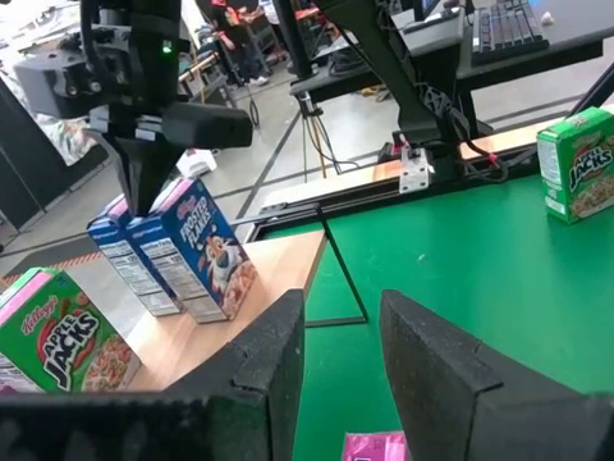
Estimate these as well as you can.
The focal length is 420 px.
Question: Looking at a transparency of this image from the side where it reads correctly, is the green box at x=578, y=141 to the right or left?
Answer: right

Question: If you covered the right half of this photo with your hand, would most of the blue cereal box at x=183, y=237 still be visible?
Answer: yes

